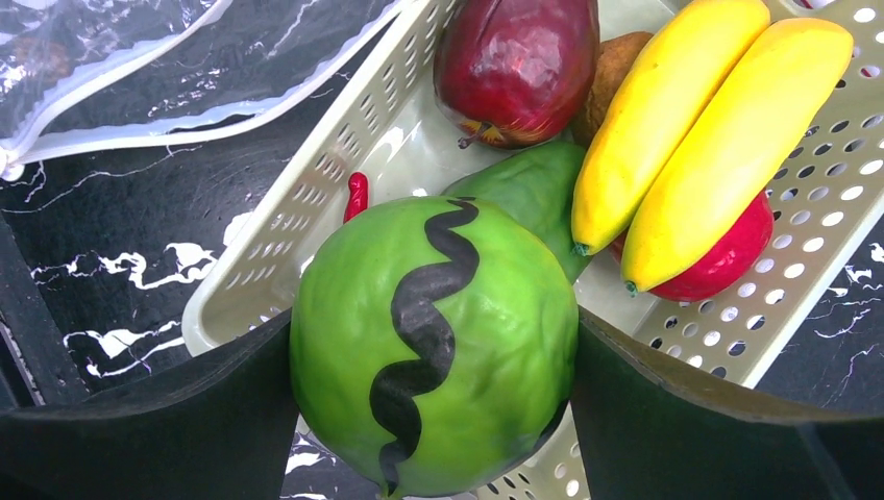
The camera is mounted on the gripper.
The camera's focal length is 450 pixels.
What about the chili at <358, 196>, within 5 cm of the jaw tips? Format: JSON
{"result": false}
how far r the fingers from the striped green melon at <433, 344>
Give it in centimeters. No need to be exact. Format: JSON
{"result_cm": 5}
